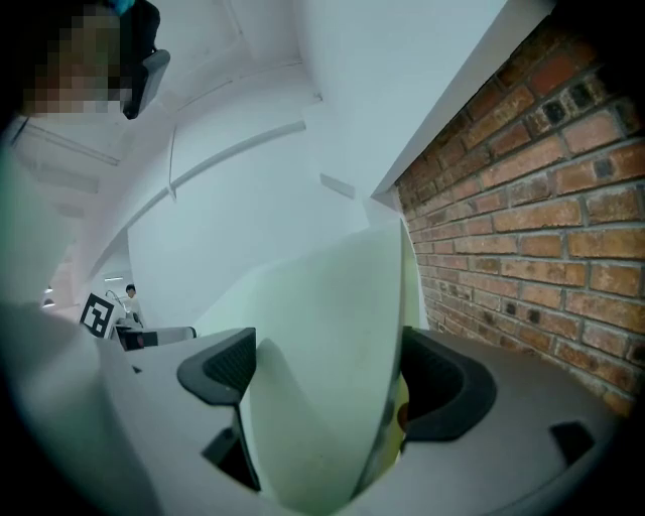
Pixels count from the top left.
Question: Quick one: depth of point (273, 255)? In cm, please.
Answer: Maybe 97.0 cm.

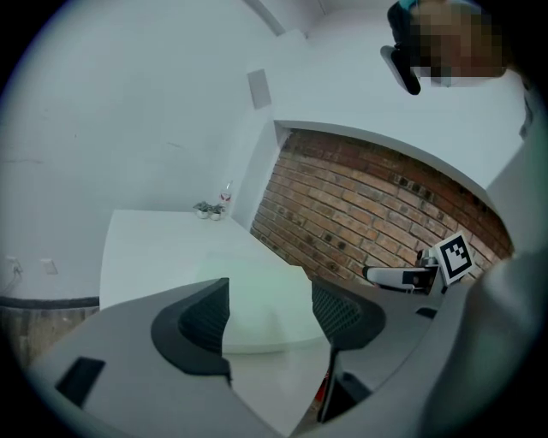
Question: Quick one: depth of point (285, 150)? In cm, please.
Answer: Maybe 81.7 cm.

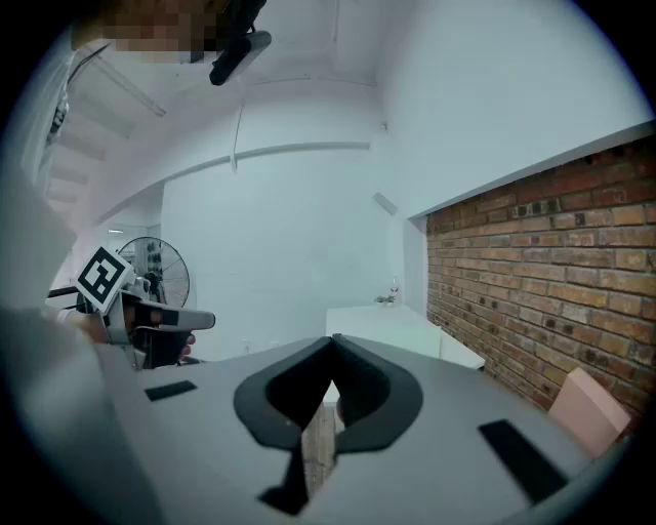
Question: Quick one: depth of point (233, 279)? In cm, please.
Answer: Maybe 127.0 cm.

